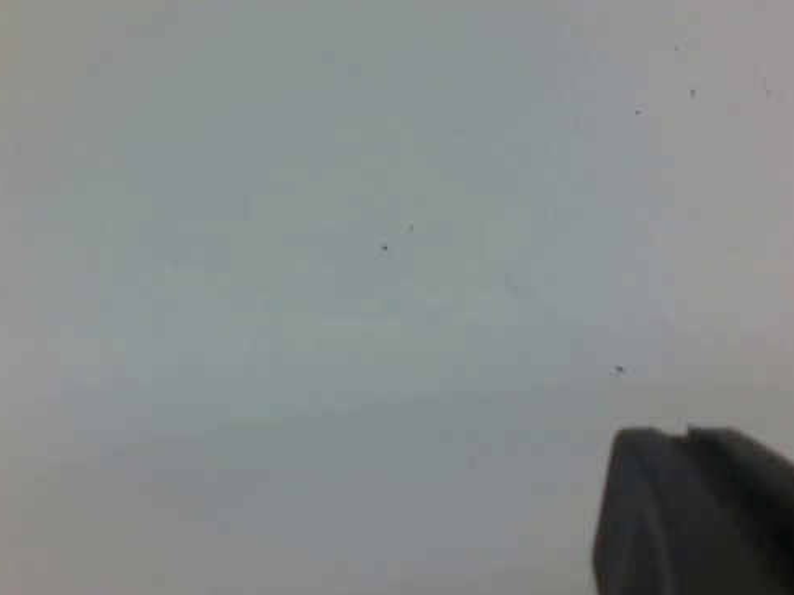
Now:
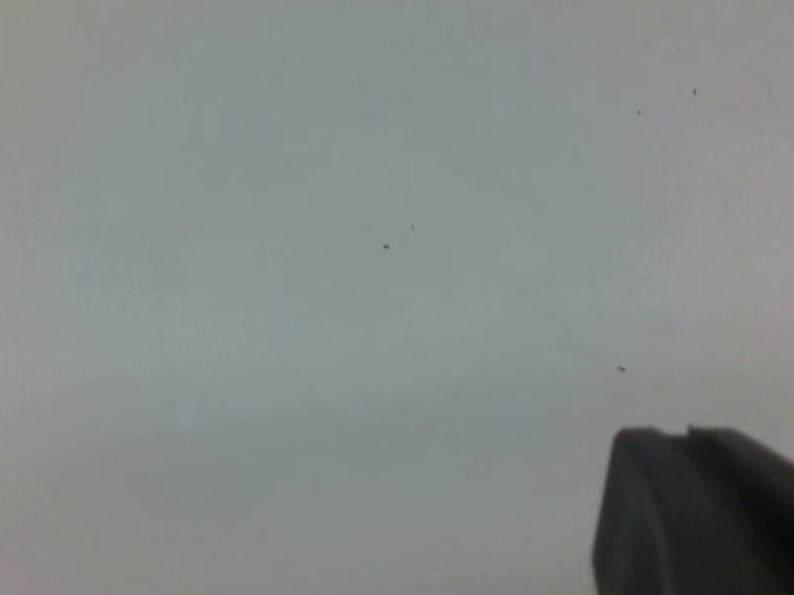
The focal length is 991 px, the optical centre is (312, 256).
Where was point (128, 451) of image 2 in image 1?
[127, 453]
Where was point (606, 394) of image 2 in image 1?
[604, 395]
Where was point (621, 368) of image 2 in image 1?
[619, 369]
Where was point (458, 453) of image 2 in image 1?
[456, 454]
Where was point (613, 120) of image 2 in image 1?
[611, 122]
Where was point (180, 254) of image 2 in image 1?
[179, 256]
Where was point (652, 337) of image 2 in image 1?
[650, 338]
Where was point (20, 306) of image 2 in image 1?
[20, 308]
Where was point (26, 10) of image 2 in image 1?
[26, 13]
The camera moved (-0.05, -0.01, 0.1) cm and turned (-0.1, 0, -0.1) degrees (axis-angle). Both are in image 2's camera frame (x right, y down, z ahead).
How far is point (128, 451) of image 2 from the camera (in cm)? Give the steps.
Same point in image 1: (127, 453)
Lens distortion: small
With the camera's turn undone = (127, 453) rotated by (0.1, 0, 0.1) degrees = (127, 451)
Disparity in x = 127 - 128 = -1 px, too small to triangulate
Depth by eye: about 30.5 cm
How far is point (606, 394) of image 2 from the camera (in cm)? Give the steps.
Same point in image 1: (604, 395)
Lens distortion: small
With the camera's turn undone = (604, 395) rotated by (0.1, 0, 0.1) degrees = (604, 394)
Disparity in x = 604 - 606 = -2 px, too small to triangulate
Depth by eye: about 30.0 cm
